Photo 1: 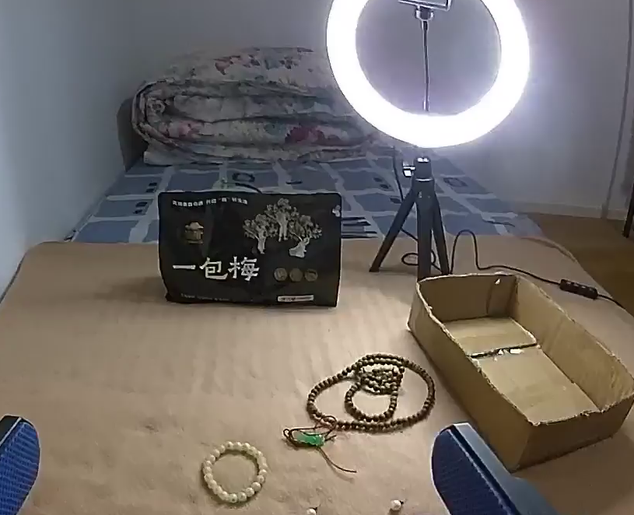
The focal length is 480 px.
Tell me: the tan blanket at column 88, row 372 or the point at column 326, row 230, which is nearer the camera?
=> In the depth comparison of the tan blanket at column 88, row 372 and the point at column 326, row 230, the closer one is the tan blanket at column 88, row 372.
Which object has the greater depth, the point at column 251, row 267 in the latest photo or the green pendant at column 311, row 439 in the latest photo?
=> Between the green pendant at column 311, row 439 in the latest photo and the point at column 251, row 267 in the latest photo, the one that lies farther from the camera is the point at column 251, row 267 in the latest photo.
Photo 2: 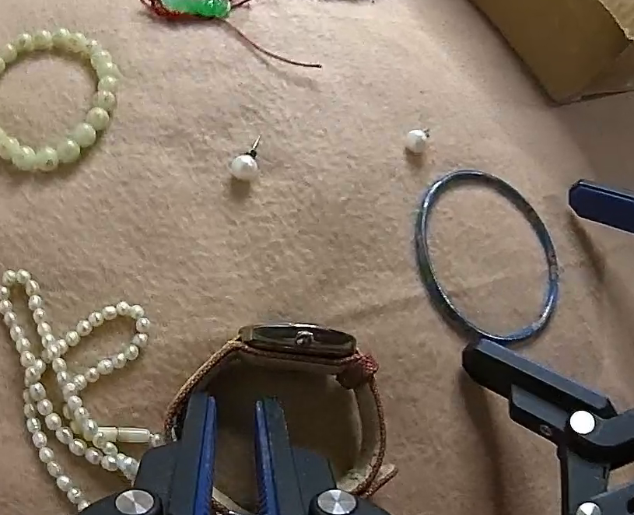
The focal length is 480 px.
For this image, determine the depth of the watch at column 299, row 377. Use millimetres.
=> From the lens, the watch at column 299, row 377 is about 138 mm away.
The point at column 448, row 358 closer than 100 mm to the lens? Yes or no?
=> No.
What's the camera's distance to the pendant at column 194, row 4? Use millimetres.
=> The camera sees the pendant at column 194, row 4 at a depth of 175 mm.
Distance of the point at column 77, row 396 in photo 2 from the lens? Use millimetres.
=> In camera coordinates, the point at column 77, row 396 in photo 2 has a depth of 111 mm.
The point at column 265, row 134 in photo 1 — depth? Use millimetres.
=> The distance between the lens and the point at column 265, row 134 in photo 1 is 1339 mm.
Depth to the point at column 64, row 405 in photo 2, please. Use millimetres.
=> The picture puts the point at column 64, row 405 in photo 2 at a depth of 112 mm.
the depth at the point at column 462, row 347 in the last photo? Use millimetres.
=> The point at column 462, row 347 in the last photo lies at roughly 160 mm from the camera.
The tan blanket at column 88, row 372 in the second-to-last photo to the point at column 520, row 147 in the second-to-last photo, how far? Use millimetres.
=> A straight line from the tan blanket at column 88, row 372 in the second-to-last photo to the point at column 520, row 147 in the second-to-last photo would be 2034 mm long.
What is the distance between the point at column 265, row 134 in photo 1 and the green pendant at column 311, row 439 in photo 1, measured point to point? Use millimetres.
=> Between the point at column 265, row 134 in photo 1 and the green pendant at column 311, row 439 in photo 1, the distance is 1071 mm.
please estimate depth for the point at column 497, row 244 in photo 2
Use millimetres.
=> Measured from the camera, the point at column 497, row 244 in photo 2 is 181 mm away.
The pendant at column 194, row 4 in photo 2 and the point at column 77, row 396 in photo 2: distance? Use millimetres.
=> distance from the pendant at column 194, row 4 in photo 2 to the point at column 77, row 396 in photo 2 is roughly 157 mm
